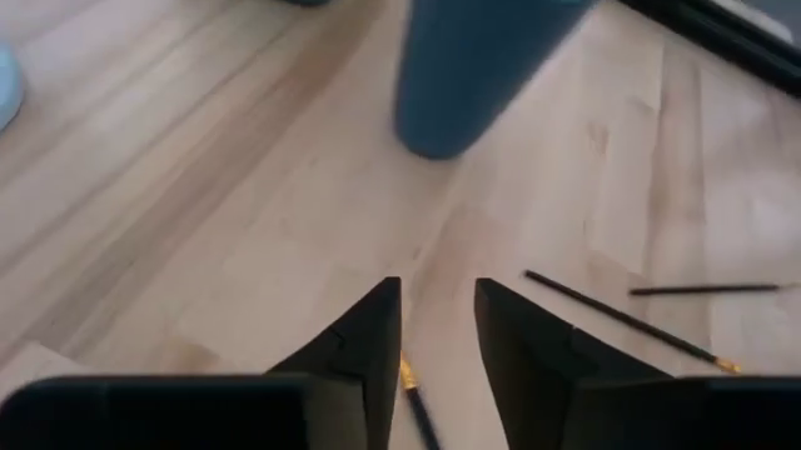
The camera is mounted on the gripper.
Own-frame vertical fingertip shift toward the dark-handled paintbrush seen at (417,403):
down
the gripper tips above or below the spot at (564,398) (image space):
above
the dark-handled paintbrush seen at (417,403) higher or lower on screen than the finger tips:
lower
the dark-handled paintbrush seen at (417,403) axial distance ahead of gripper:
5 cm
